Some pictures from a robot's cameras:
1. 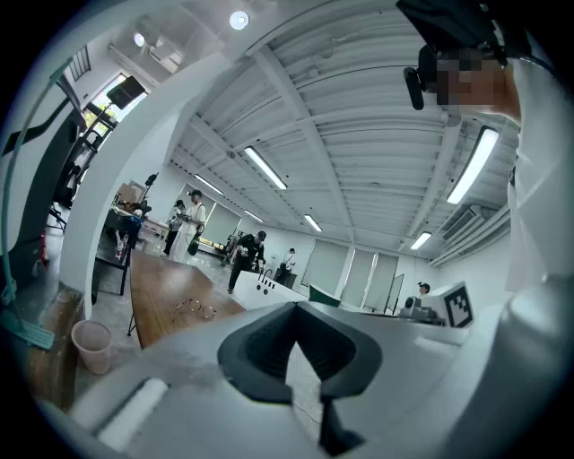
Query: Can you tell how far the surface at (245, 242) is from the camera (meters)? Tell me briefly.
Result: Around 2.85 m.
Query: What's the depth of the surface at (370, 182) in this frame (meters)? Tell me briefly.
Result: 2.20 m.
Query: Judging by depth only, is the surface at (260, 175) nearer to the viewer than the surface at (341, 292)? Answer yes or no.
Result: yes
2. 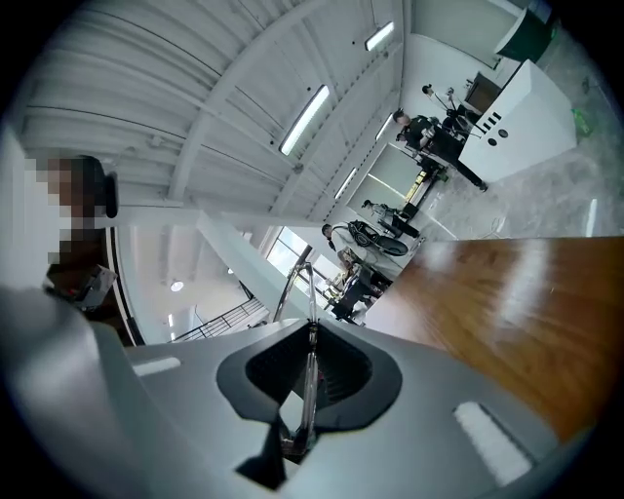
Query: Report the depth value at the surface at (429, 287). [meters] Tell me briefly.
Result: About 0.47 m from the camera.
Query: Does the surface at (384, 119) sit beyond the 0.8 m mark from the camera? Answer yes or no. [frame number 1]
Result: yes
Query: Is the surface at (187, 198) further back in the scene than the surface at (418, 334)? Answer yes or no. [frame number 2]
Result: yes
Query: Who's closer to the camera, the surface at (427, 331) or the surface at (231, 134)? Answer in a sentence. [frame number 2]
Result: The surface at (427, 331) is nearer the lens.
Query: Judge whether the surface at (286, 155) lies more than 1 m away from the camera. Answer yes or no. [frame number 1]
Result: yes
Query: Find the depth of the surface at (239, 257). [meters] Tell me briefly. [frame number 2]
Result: Roughly 1.22 m from the viewpoint.
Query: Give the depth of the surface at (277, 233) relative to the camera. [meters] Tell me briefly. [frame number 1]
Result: Estimated at 5.27 m.
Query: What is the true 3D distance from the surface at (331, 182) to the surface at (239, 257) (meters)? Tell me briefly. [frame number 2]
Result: Roughly 3.94 m.
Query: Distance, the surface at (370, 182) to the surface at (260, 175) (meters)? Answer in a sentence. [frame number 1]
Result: The distance is about 2.54 m.
